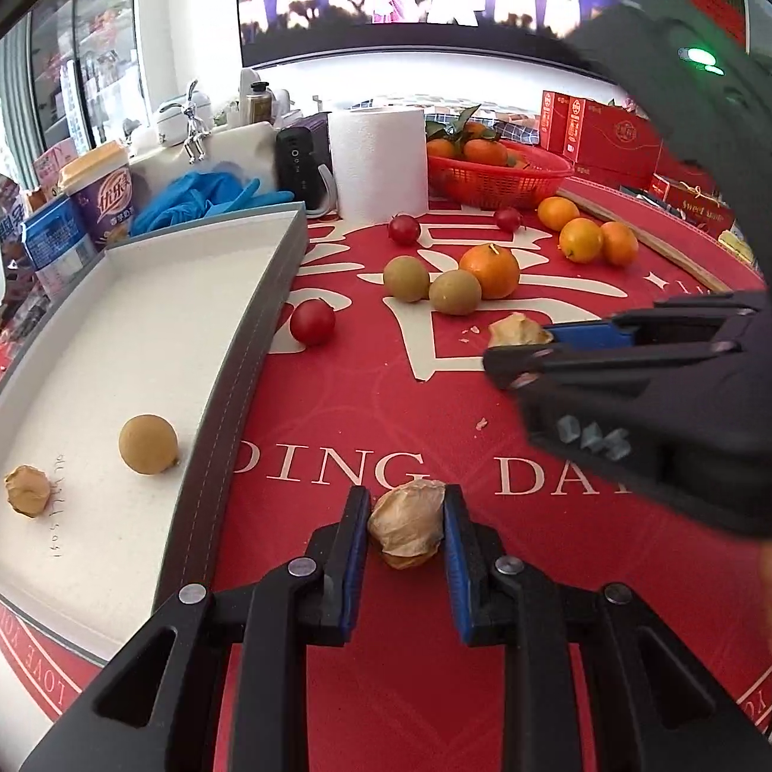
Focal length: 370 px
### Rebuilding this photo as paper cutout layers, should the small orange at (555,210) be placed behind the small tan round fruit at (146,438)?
yes

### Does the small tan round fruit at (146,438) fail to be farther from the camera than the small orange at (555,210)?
yes

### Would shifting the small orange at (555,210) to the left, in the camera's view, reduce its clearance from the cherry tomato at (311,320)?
yes

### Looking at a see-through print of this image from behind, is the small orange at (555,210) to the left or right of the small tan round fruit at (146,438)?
left

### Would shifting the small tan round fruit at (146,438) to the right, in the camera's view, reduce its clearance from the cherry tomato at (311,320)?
yes

